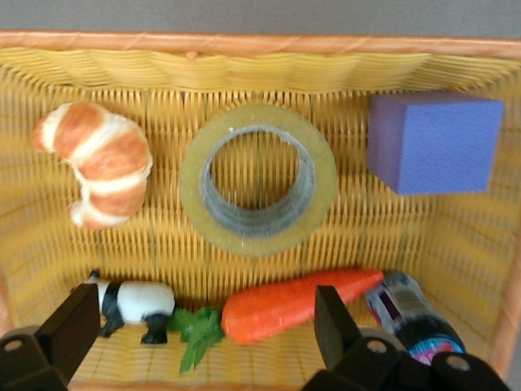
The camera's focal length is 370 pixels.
(1) Is the tape at 268,230 left or right of the robot hand? Answer in a sentence.
Solution: To center on the tape at 268,230, the arm must translate right.
(2) How far apart sideways are the gripper tips and the toy panda at 133,301, and in what direction? A rough figure will do. Answer in a sentence.
Solution: The left/right displacement of the toy panda at 133,301 relative to the tool tip is 3 in left.
(3) Tell me whether the jaws would still fall short of the basket at 463,243 once pushed 9 in along their axis. (Y/N)
Solution: N
(4) Approach-axis distance from fingertips to the toy panda at 133,301, please. A rough figure will do. Answer in a sentence.
Solution: In the gripper's forward direction, the gap from the tips to the toy panda at 133,301 measures 6 in.
(5) How far forward, along the gripper's axis, is the tape at 268,230 from the tips of the jaws? A rough figure will do. Answer in a sentence.
Solution: The remaining forward travel before the fingers are even with the tape at 268,230 is 4 in.
